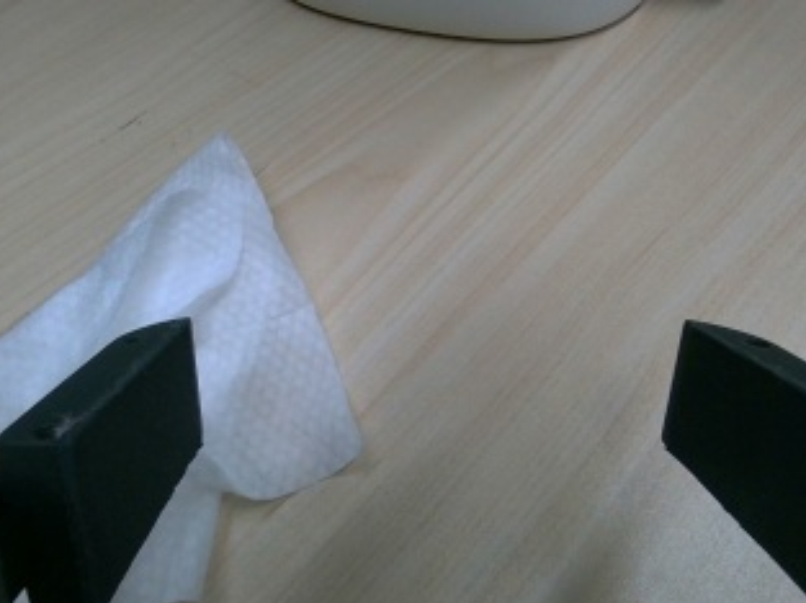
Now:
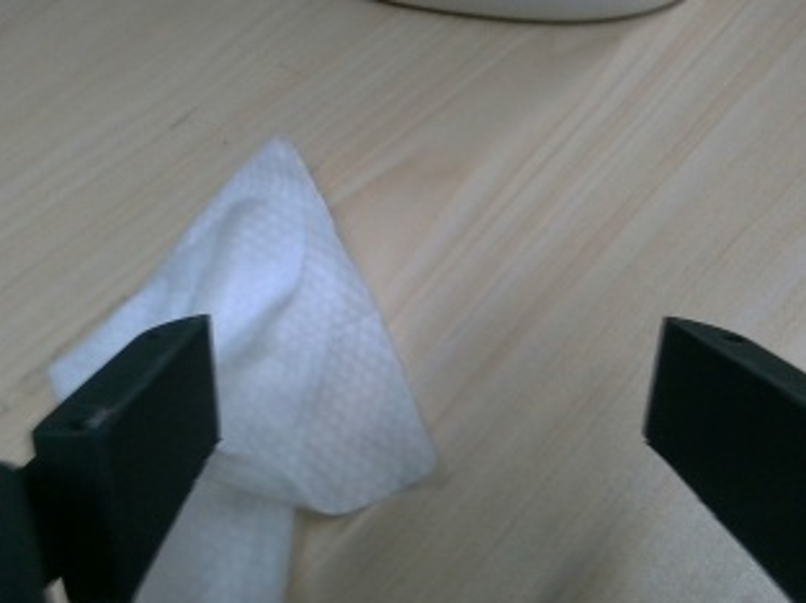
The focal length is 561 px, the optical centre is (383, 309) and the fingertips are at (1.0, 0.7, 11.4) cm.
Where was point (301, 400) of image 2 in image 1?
[232, 388]
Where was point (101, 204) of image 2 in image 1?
[44, 200]
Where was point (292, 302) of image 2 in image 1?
[227, 294]
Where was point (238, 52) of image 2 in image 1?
[192, 59]
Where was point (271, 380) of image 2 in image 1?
[202, 369]
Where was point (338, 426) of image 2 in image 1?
[269, 414]
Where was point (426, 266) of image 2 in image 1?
[363, 263]
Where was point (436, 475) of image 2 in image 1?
[363, 461]
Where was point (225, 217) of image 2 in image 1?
[163, 209]
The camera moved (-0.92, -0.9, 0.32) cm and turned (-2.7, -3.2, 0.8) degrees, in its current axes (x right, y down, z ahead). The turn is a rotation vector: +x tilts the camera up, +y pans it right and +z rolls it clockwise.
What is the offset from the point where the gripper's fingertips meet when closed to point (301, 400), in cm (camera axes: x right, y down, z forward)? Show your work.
Same point in image 1: (232, 388)
Lens distortion: small
Without the rotation = (232, 388) rotated by (2.7, 3.2, -0.8) degrees = (267, 362)
Parallax in y = 362 − 400 = -38 px
Pixels from centre = 362 − 309 = 53 px
Depth = (focal length × move down − pixels from centre × move ahead) / parallax = (561 × (-0.9) − 53 × 0.32) / (-38) = (-504.9 − 16.96) / (-38) = -521.86 / (-38) = 13.7 cm
Right of the camera = (x − centre x) × depth / focal length = (301 − 383) × 13.7 / 561 = -2.0 cm
Down from the camera = (y − centre y) × depth / focal length = (400 − 309) × 13.7 / 561 = 2.2 cm
From the fingertips = (right, down, depth) − fingertips = (-2.0, 2.2, 13.7) − (1.0, 0.7, 11.4) = (-3.0, 1.5, 2.3) cm
Would closing now pinch that exact spot? no
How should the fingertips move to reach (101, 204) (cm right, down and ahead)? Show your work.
Same point in image 1: (44, 200)
Lens distortion: small
Without the rotation = (44, 200) rotated by (2.7, 3.2, -0.8) degrees = (81, 181)
Parallax in y = 181 − 204 = -23 px
Pixels from centre = 181 − 309 = -128 px
Depth = (focal length × move down − pixels from centre × move ahead) / parallax = (561 × (-0.9) − (-128) × 0.32) / (-23) = (-504.9 − (-40.96)) / (-23) = -463.94 / (-23) = 20.2 cm
Right of the camera = (x − centre x) × depth / focal length = (101 − 383) × 20.2 / 561 = -10.2 cm
Down from the camera = (y − centre y) × depth / focal length = (204 − 309) × 20.2 / 561 = -3.8 cm
From the fingertips = (right, down, depth) − fingertips = (-10.2, -3.8, 20.2) − (1.0, 0.7, 11.4) = (-11.2, -4.5, 8.8) cm
Would closing now pinch that exact spot? no
